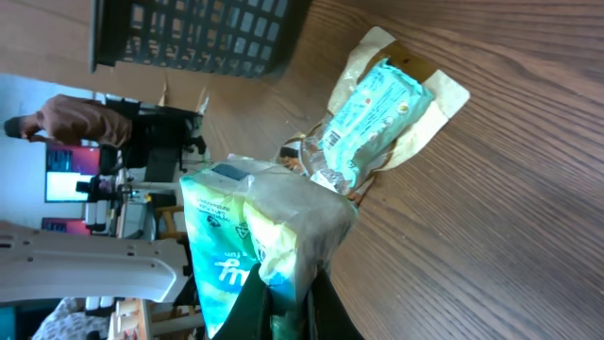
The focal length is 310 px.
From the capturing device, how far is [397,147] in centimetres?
31.4

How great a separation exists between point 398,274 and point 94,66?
0.419 m

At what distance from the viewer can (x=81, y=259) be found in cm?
32.0

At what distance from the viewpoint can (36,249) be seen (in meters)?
0.293

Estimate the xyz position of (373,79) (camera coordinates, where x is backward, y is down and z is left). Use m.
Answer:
(-0.316, -0.091, -0.076)

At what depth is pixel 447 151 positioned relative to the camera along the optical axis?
0.280 m

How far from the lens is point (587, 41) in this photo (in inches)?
8.15

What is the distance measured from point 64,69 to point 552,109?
2.718 feet

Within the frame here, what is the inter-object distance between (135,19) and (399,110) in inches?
12.55

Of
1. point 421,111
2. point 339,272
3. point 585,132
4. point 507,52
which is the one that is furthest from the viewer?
point 339,272

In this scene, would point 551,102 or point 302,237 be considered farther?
point 551,102

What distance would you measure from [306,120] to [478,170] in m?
0.263

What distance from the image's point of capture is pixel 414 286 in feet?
0.972

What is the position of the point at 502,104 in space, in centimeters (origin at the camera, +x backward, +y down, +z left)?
(-24.6, -5.2, -16.5)

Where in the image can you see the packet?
(247,235)

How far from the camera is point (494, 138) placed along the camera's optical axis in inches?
9.80

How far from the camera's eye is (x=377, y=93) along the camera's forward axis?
0.307 metres

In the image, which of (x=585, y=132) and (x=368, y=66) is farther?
(x=368, y=66)
